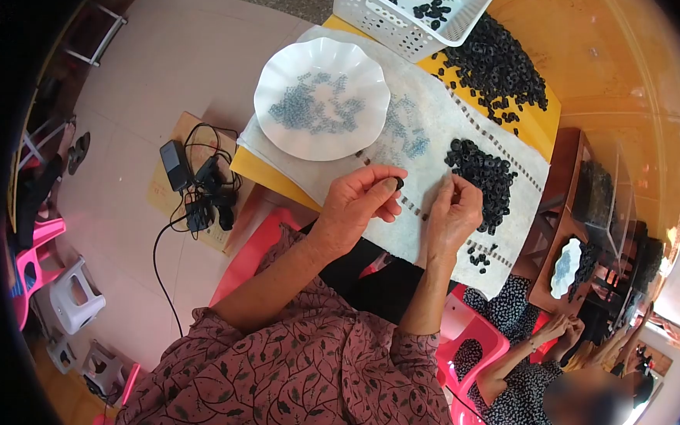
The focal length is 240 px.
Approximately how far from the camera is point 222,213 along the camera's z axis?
553 millimetres

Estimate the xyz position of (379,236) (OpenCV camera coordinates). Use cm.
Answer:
(6.2, 3.8, 36.5)

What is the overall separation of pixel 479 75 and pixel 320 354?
21.11 inches

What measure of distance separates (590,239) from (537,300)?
1.197 ft

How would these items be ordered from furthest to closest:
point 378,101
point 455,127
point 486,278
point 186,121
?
point 186,121, point 486,278, point 455,127, point 378,101

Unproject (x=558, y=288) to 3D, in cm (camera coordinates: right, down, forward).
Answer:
(63.2, 21.6, 43.9)

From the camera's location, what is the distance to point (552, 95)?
0.39 m

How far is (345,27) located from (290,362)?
468mm

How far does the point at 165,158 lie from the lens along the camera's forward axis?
48.0 cm

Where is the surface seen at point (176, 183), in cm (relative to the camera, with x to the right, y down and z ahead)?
(-41.7, -7.9, 49.5)

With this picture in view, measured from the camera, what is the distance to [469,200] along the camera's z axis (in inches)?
11.66

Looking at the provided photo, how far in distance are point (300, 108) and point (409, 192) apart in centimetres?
20.8

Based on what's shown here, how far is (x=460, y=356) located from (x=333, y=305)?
608 millimetres

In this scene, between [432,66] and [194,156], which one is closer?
[432,66]

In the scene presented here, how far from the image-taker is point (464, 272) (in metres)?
0.40

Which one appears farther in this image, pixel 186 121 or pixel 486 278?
pixel 186 121

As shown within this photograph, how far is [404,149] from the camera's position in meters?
0.35

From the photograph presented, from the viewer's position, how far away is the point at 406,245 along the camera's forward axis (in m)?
0.38

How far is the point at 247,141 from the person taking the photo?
0.31 metres

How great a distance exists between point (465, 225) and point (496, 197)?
0.15m

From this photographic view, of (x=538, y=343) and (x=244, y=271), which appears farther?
(x=538, y=343)

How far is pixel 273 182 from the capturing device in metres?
0.33

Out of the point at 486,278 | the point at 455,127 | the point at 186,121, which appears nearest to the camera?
the point at 455,127
